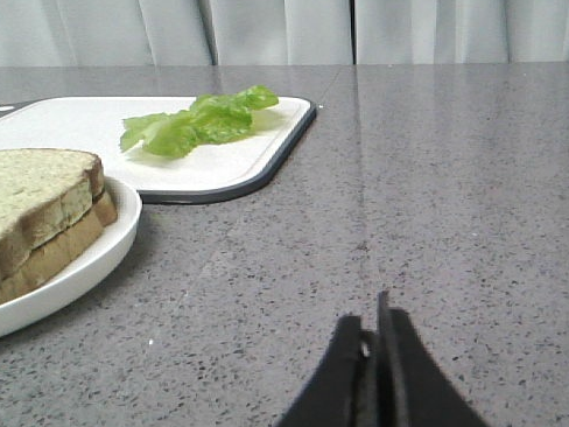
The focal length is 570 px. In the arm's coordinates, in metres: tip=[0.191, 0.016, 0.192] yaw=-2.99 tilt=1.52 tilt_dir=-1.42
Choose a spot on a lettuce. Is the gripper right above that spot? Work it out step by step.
Lettuce: at (198, 124)
Spot straight below the gripper: below the picture
Gap right in the picture ≈ -0.149 m
Gap up in the picture ≈ 0.377 m
Picture right, in the arm's axes = (cos(yaw), sin(yaw)) = (cos(-2.99), sin(-2.99)) = (-0.989, -0.151)
Picture up, in the arm's axes = (-sin(yaw), cos(yaw)) = (0.151, -0.989)
Move = gap right × picture right + gap up × picture up = -0.149 × (-0.989, -0.151) + 0.377 × (0.151, -0.989) = (0.204, -0.350) m
Goal = tip + move = (0.191, 0.016) + (0.204, -0.350) = (0.395, -0.334) m
Length of the move = √(0.204² + (-0.350)²) = 0.405 m
Lined up (within 0.02 m)? 0.405 ≥ 0.02, so no
